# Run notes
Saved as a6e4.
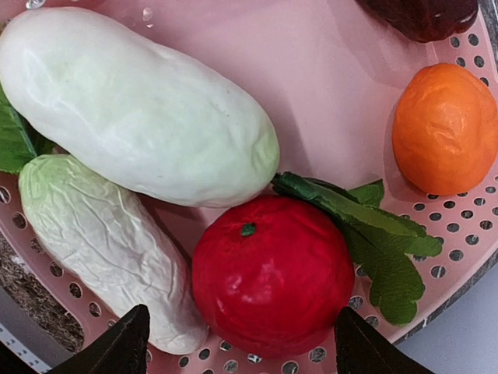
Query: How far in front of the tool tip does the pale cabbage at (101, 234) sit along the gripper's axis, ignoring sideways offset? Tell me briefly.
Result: 15 millimetres.
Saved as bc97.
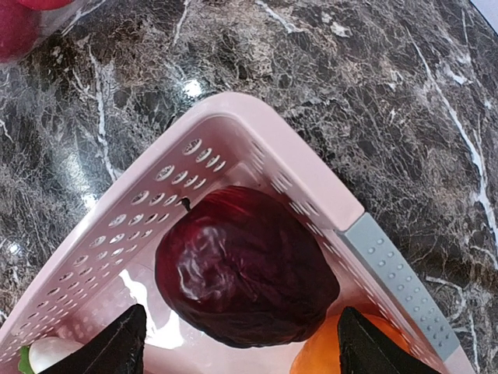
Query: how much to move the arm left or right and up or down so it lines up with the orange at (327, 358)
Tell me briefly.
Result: Approximately 45 millimetres to the right and 45 millimetres down.
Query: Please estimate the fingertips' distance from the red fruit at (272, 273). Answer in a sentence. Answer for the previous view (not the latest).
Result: That's about 24 millimetres.
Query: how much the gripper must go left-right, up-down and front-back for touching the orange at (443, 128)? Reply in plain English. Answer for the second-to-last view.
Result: 104 millimetres to the right, 68 millimetres up and 49 millimetres forward, gripper frame.
